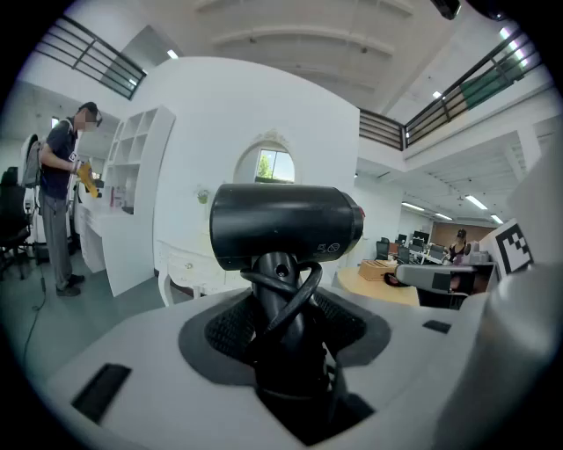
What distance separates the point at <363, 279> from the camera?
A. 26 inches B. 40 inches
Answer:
A
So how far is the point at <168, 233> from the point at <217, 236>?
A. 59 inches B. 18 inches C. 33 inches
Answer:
A
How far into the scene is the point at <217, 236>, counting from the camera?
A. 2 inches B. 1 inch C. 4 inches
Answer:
C
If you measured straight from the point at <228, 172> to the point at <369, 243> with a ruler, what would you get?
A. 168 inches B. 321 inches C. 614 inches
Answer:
A
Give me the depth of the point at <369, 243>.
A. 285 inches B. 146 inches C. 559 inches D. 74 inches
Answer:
B
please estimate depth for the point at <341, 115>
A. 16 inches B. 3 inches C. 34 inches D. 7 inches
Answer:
C
